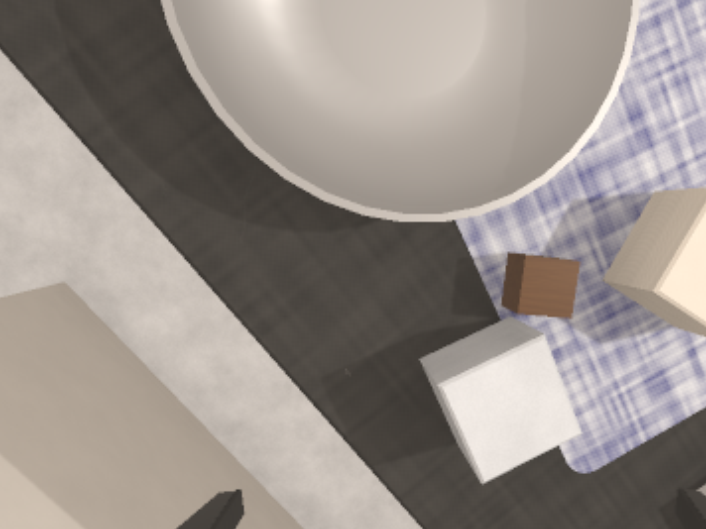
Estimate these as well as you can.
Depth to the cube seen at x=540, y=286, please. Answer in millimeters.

about 232 mm

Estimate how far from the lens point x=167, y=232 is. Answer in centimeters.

about 25.1 cm

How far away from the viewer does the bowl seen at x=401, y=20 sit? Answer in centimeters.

about 24.3 cm

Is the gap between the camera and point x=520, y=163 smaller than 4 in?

nope

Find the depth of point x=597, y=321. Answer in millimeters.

about 258 mm

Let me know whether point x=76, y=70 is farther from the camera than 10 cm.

yep

